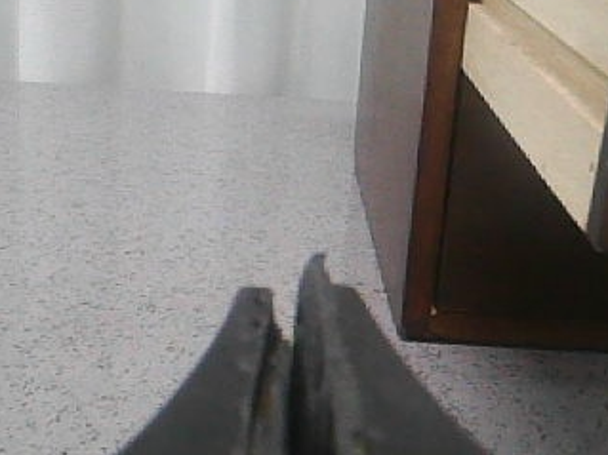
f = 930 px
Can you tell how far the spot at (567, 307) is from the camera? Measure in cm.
38.4 cm.
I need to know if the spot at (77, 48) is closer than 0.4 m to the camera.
No.
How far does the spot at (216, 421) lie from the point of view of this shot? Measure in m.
0.088 m.
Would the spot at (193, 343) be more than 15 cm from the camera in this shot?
Yes.
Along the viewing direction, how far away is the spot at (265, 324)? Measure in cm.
11.5 cm.
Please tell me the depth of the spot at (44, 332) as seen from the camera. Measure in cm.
37.8 cm.
